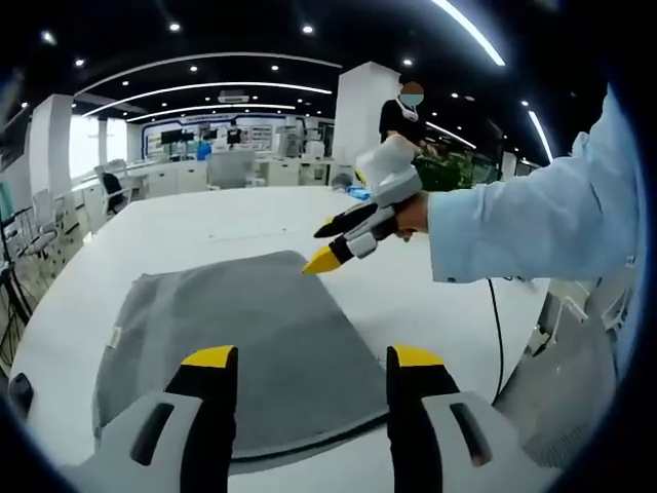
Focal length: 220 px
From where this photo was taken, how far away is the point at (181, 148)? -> 4.32m
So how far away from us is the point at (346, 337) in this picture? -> 0.28m
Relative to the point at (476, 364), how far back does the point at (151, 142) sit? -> 4.23m
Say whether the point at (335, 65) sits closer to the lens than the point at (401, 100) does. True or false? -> false
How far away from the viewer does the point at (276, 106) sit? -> 5.34m
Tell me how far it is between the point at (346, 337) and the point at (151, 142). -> 7.44m
